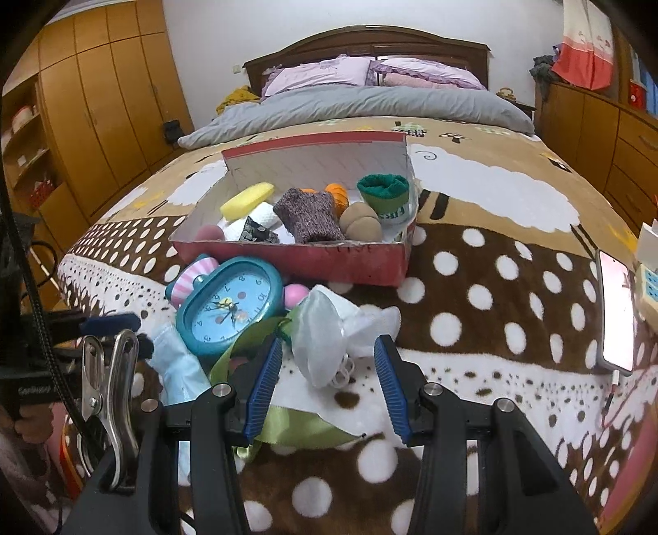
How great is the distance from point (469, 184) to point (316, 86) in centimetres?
132.6

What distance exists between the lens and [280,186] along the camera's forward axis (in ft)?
1.197

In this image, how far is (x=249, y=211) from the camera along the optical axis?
31.4 cm

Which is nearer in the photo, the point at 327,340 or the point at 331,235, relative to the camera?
the point at 327,340

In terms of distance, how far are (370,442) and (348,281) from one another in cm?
14.0

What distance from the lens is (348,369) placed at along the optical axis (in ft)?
0.587

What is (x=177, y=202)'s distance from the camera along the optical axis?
47.8cm

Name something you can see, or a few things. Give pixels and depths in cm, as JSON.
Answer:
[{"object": "blue clock", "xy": [226, 304], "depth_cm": 21.4}, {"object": "white crumpled mask", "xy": [325, 329], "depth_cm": 14.5}, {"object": "spotted blanket", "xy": [493, 288], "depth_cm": 19.8}, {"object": "fuzzy sock", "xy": [308, 213], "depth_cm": 22.3}, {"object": "red box", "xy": [329, 259], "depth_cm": 21.3}, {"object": "yellow sponge", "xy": [246, 197], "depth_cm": 32.3}]

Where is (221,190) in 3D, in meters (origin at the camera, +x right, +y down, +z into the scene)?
(-0.168, -0.133, 0.352)

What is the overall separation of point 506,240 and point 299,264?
228 mm

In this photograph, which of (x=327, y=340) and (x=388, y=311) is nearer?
(x=327, y=340)

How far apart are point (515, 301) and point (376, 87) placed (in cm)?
107.4

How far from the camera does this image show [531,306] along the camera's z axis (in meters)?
0.178

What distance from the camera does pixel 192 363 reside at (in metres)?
0.157

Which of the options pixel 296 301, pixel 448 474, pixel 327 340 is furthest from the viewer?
pixel 296 301

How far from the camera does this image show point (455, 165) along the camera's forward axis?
1.284ft

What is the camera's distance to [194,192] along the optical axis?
49.5 centimetres

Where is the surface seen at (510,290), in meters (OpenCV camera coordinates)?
(0.167, 0.013, 0.191)
